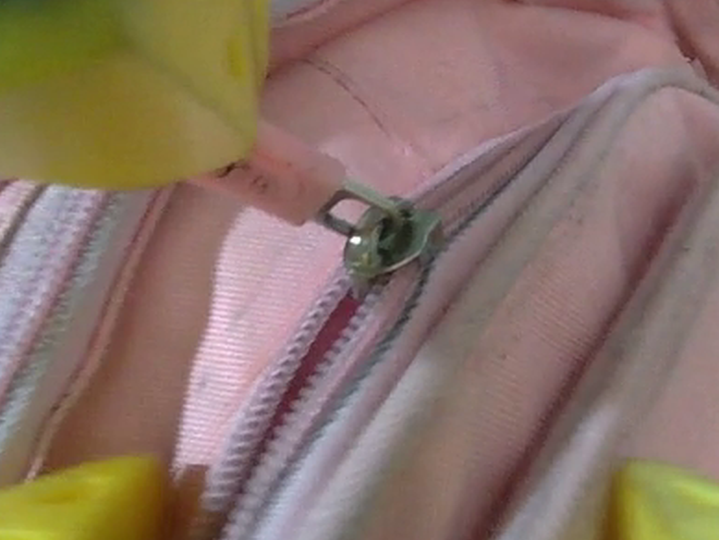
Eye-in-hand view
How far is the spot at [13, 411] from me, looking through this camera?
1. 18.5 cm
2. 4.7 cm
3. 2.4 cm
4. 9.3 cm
4
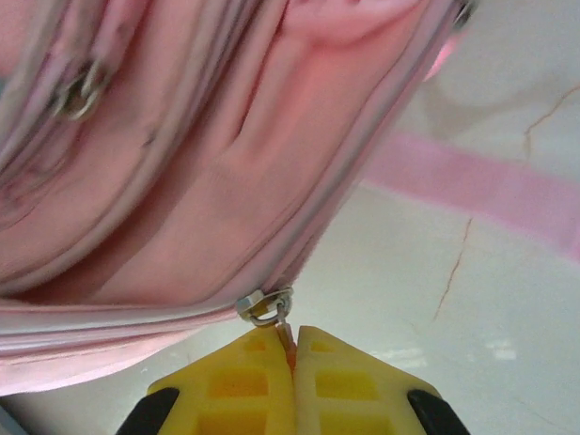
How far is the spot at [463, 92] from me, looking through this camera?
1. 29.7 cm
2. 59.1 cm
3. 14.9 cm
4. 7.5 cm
3
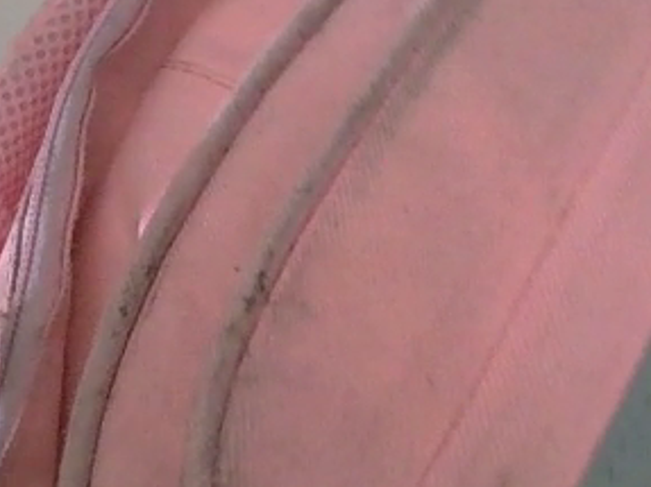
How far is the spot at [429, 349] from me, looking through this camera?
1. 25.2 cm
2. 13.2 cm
2
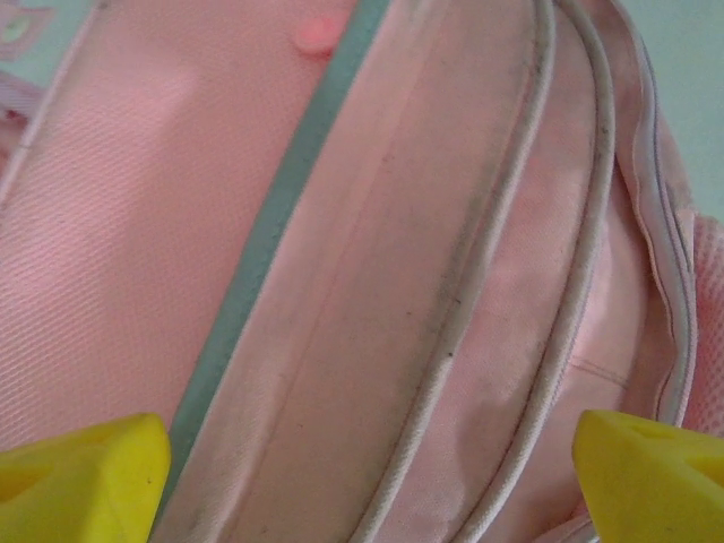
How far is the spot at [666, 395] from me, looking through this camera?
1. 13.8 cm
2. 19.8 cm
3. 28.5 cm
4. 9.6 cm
1
